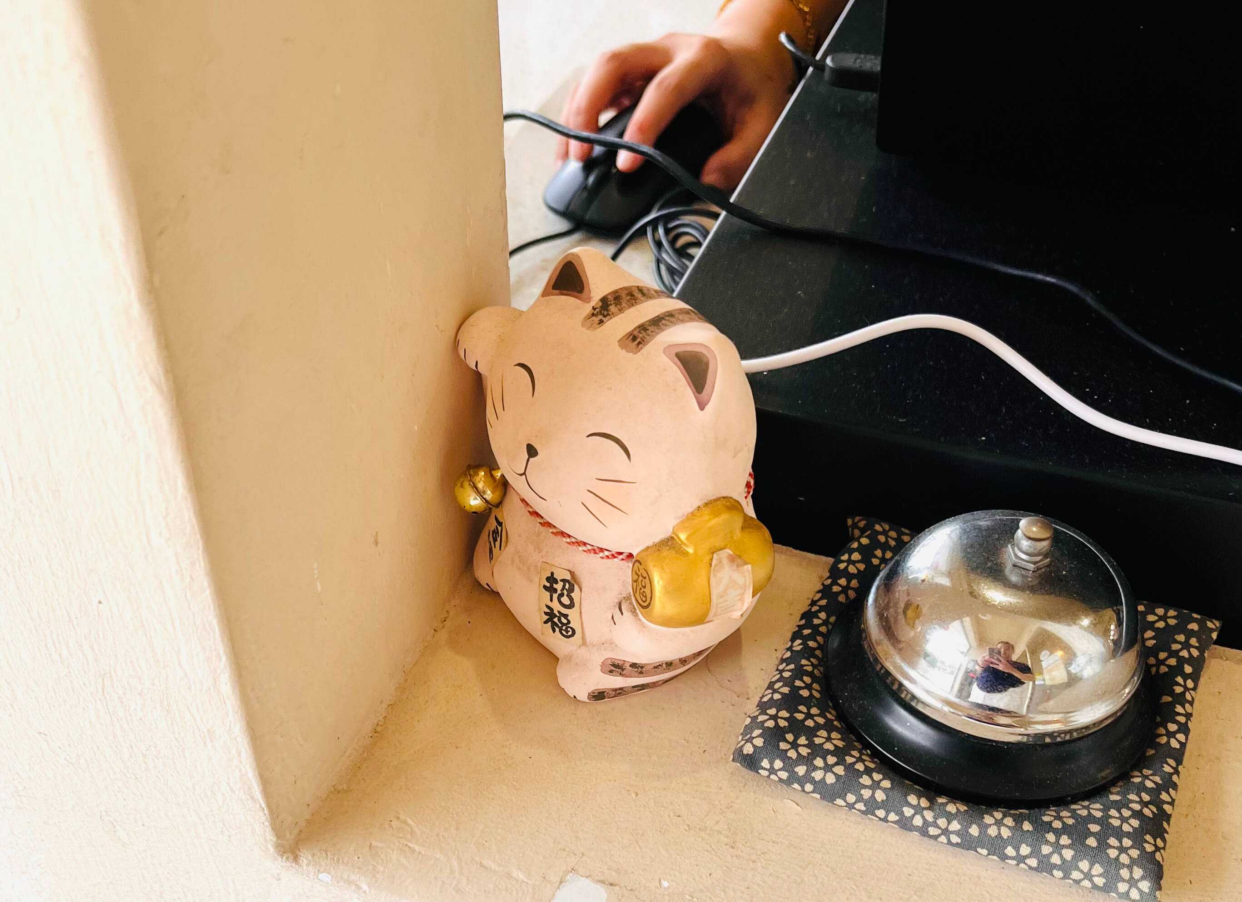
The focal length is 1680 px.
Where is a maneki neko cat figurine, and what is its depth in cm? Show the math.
Position in the image: (616, 478)
Edges: (579, 251), (650, 687)
Size in pixels = sqrt((650 - 579)^2 + (687 - 251)^2) = 442 px
True size: about 11.3 cm
Depth = focal length * true size / size in pixels = 1680 * 11.3 / 442 = 43.0 cm
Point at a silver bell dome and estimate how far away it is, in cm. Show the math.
Position in the image: (1007, 627)
Edges: (868, 595), (1141, 660)
Size in pixels = sqrt((1141 - 868)^2 + (660 - 595)^2) = 281 px
True size: about 7.5 cm
Depth = focal length * true size / size in pixels = 1680 * 7.5 / 281 = 44.8 cm
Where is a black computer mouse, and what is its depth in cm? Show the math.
Position in the image: (636, 188)
Edges: (554, 211), (718, 126)
Size in pixels = sqrt((718 - 554)^2 + (211 - 126)^2) = 185 px
True size: about 7.9 cm
Depth = focal length * true size / size in pixels = 1680 * 7.9 / 185 = 71.7 cm
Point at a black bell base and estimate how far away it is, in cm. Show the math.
Position in the image: (969, 752)
Edges: (830, 697), (1125, 772)
Size in pixels = sqrt((1125 - 830)^2 + (772 - 697)^2) = 304 px
True size: about 8.2 cm
Depth = focal length * true size / size in pixels = 1680 * 8.2 / 304 = 45.3 cm
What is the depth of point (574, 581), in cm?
45.8
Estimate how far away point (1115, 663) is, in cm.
44.9
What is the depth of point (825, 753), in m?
0.46
